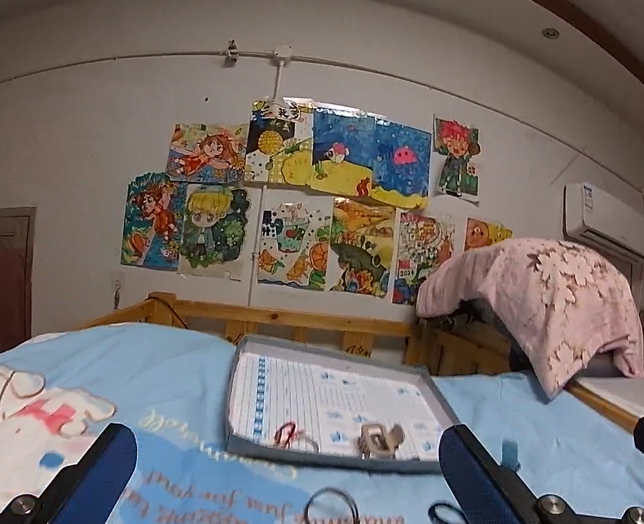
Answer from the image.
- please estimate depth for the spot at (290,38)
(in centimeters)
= 140.5
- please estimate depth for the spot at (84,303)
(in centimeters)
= 129.2
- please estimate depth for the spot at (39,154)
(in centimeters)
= 124.8
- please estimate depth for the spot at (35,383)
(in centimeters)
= 32.3
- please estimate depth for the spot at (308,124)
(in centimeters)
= 141.8
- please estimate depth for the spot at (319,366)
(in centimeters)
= 62.3
